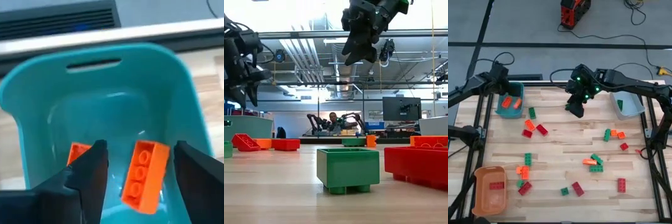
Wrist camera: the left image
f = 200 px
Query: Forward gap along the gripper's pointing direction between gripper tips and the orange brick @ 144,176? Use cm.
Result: 5.9cm or so.
